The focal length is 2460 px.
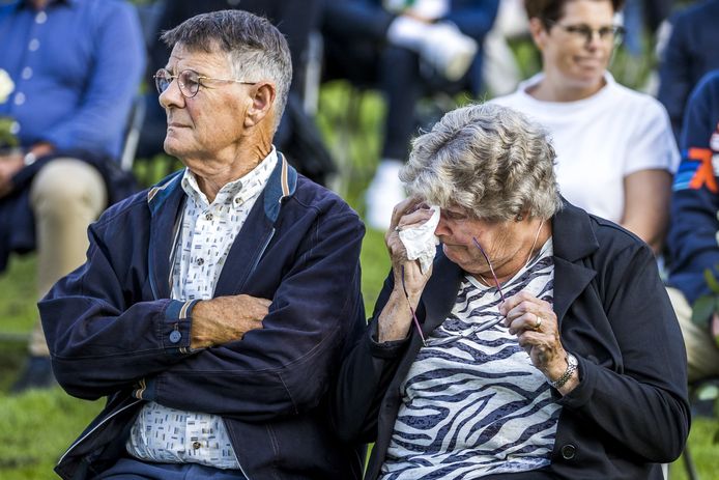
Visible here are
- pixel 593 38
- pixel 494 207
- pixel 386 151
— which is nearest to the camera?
pixel 494 207

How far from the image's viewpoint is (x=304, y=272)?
6.68 metres

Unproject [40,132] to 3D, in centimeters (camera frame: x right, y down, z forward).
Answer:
(-152, -51, 1173)

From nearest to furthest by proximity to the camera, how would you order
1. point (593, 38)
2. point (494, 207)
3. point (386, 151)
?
1. point (494, 207)
2. point (593, 38)
3. point (386, 151)

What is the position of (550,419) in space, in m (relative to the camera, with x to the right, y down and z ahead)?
(0.49, 0.46, 6.27)

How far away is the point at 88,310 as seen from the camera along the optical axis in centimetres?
673

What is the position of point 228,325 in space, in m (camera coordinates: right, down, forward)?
(-0.35, 0.23, 6.58)

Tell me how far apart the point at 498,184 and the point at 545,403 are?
58 cm

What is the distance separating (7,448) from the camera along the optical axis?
393 inches

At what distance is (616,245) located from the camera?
6.49 m

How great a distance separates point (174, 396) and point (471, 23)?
10.6m

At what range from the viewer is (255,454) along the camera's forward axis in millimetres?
6449

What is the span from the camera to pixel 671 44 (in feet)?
38.0

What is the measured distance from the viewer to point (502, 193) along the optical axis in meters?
6.41

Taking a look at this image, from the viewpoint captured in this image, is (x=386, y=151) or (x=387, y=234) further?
(x=386, y=151)

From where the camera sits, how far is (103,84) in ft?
39.0

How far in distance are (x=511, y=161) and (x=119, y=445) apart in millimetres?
1388

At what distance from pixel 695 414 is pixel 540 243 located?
3.80 metres

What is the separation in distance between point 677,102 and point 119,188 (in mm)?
2648

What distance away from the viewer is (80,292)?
694 cm

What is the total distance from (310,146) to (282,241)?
6.85 m

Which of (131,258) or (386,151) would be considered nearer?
(131,258)

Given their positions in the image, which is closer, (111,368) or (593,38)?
(111,368)
